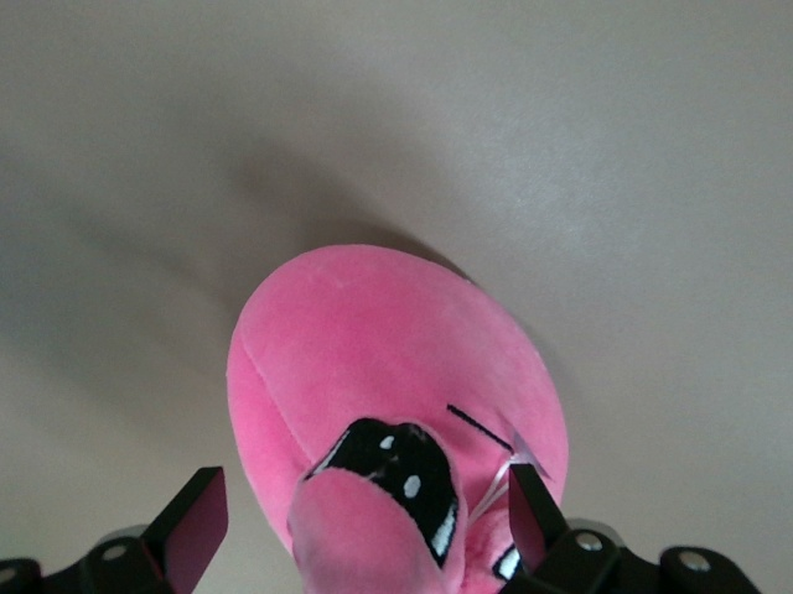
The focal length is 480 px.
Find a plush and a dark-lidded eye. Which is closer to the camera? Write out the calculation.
Plush: at (373, 347), depth ≈ 17.5 cm
Dark-lidded eye: at (397, 470), depth ≈ 13.3 cm
Compare the depths: 13.3 < 17.5
Closer to the camera: dark-lidded eye
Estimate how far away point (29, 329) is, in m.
0.309
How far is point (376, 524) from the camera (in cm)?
12.2
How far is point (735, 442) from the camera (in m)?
0.308
